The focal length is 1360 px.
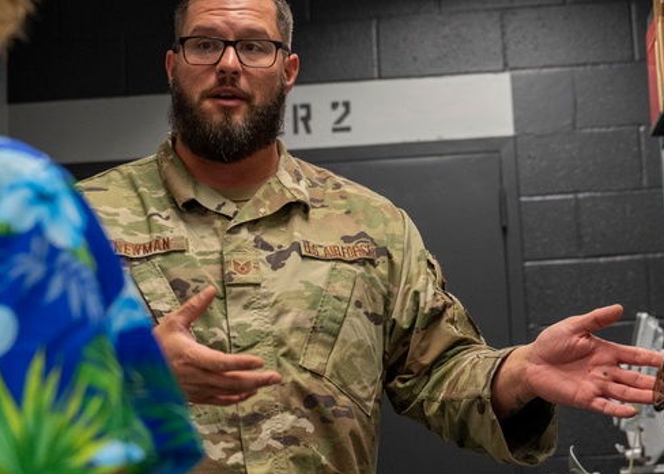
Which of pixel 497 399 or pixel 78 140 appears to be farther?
pixel 78 140

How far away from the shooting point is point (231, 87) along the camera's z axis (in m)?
2.21

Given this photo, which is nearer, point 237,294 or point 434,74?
point 237,294

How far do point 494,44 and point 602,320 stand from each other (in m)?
2.94

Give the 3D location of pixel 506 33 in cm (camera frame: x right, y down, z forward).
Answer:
(60, -70, 466)

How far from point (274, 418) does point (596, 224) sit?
2758 mm

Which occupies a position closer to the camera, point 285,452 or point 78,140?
point 285,452

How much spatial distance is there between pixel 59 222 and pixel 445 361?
1.35 m

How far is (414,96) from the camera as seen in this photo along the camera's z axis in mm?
4638

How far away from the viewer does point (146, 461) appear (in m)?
0.81

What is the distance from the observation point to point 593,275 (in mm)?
4501

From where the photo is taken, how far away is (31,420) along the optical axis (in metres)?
0.74

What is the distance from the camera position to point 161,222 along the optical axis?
2095mm

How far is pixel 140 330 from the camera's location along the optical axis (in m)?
0.82

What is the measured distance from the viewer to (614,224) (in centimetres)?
454

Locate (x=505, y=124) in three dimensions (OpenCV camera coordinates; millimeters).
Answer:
(586, -380, 4608)

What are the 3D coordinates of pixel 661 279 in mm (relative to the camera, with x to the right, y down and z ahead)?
(1084, 141, 4502)

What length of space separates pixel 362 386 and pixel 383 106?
8.83ft

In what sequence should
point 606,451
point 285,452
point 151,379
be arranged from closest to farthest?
point 151,379 → point 285,452 → point 606,451

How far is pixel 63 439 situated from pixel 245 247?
1.33m

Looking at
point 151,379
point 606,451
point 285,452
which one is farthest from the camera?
point 606,451

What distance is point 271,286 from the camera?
2.06 m

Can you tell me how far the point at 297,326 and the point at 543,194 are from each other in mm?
2670
